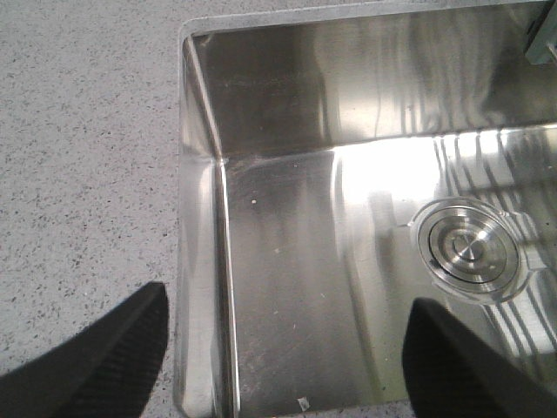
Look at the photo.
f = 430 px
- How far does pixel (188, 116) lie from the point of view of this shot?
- 366 mm.
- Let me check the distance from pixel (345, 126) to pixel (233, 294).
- 256 mm.
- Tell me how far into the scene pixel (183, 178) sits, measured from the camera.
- 317 mm.
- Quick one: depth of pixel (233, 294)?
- 467 mm.
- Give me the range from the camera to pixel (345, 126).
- 556 mm.
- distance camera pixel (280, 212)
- 527 mm.
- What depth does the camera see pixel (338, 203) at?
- 537 mm.
